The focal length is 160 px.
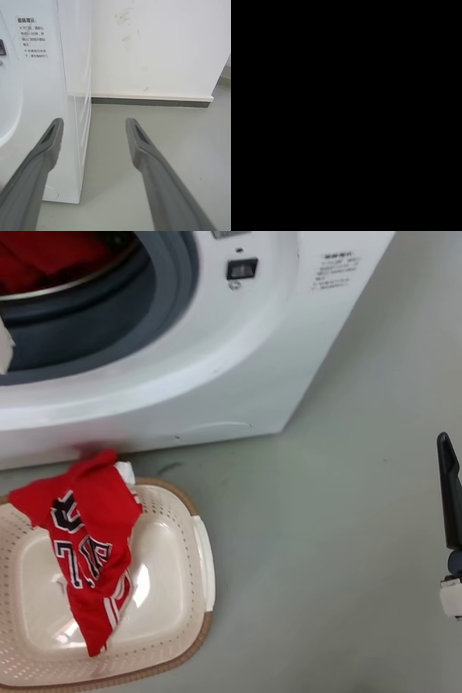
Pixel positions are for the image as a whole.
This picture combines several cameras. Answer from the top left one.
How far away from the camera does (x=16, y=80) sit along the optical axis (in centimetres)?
23.2

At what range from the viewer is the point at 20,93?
0.23 m

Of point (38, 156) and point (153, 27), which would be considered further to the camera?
point (153, 27)

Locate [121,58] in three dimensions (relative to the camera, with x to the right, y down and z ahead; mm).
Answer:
(26, -292, 807)

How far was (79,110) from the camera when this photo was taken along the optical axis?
398 mm

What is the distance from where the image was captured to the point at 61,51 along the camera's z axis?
199 mm

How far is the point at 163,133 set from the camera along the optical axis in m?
0.80

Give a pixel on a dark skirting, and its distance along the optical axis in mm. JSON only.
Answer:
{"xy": [150, 102], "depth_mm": 966}

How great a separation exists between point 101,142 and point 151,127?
0.27 meters

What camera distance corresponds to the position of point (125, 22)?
71.2 cm

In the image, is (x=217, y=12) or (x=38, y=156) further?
(x=217, y=12)

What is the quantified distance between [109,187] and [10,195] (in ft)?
1.82

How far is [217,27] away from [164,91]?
363mm

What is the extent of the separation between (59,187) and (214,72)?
905mm

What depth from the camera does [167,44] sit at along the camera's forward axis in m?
0.78

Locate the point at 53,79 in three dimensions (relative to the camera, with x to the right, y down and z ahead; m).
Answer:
(-0.088, -0.052, 0.217)

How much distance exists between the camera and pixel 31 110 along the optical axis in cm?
24.9

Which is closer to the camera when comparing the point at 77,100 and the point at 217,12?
the point at 77,100
